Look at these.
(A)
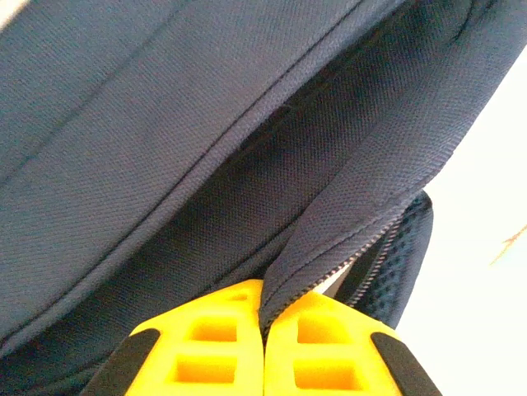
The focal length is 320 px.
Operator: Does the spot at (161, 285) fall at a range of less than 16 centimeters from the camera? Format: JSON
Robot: {"result": true}
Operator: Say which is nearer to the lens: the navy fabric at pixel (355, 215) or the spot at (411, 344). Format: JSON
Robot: {"result": "navy fabric at pixel (355, 215)"}
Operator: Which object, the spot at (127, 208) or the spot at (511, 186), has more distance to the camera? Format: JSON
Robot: {"result": "spot at (511, 186)"}
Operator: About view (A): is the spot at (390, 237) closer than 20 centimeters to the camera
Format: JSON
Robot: {"result": true}
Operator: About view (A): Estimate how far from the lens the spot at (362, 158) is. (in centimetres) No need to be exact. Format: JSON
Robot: {"result_cm": 8}
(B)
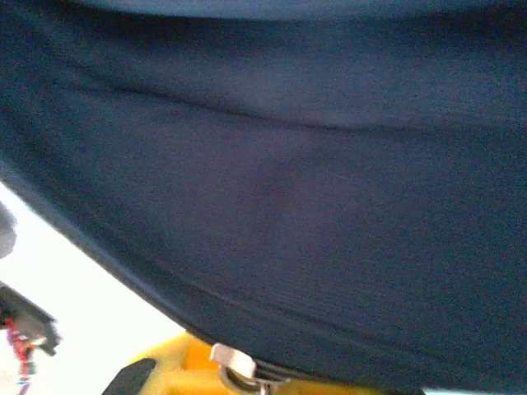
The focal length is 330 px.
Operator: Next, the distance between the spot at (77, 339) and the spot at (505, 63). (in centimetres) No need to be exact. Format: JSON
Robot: {"result_cm": 40}
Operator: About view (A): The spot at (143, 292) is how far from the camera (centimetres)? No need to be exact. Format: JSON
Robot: {"result_cm": 11}
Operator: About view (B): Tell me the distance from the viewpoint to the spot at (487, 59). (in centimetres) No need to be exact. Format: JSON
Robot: {"result_cm": 9}
